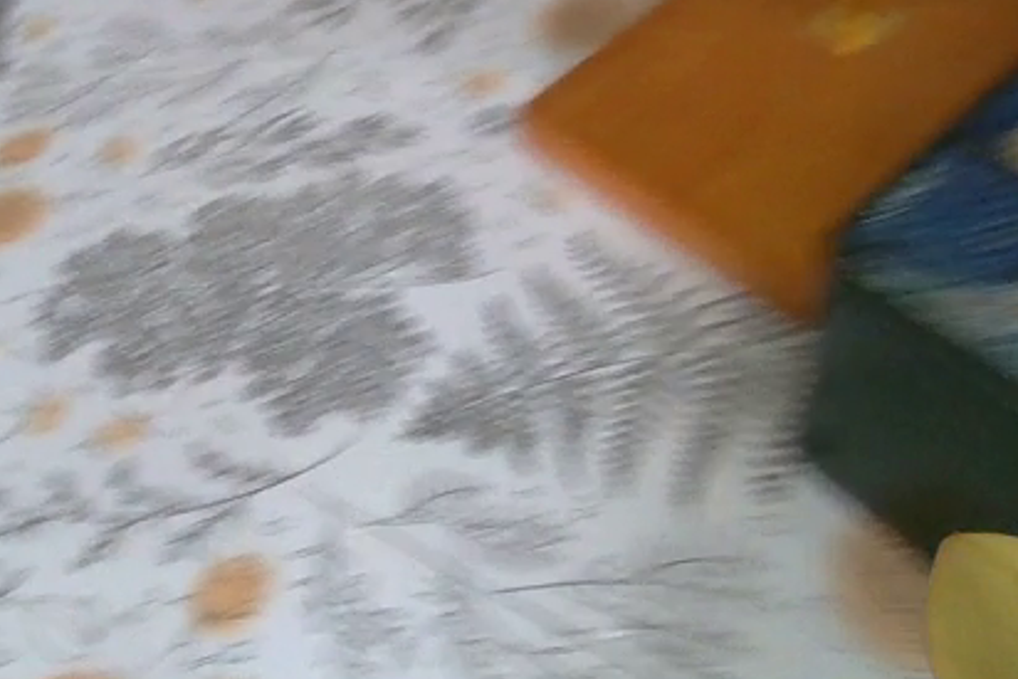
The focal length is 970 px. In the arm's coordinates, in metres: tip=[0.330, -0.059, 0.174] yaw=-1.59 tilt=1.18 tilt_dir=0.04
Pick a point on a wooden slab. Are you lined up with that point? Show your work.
Wooden slab: pixel (720, 119)
Where the gripper would land if it went straight down: below the image
Error right in the image ≈ 0.078 m
Error up in the image ≈ 0.206 m
Image right, in the arm's axes = (cos(yaw), sin(yaw)) = (cos(-1.59), sin(-1.59)) = (-0.019, -1.000)
Image up, in the arm's axes = (-sin(yaw), cos(yaw)) = (1.000, -0.019)
Move = error right · image right + error up · image up = 0.078 · (-0.019, -1.000) + 0.206 · (1.000, -0.019) = (0.205, -0.082) m
New position = tip + move = (0.330, -0.059) + (0.205, -0.082) = (0.535, -0.141) m
Length of the move = √(0.205² + (-0.082)²) = 0.221 m
Lined up (within 0.02 m)? 0.221 ≥ 0.02, so no
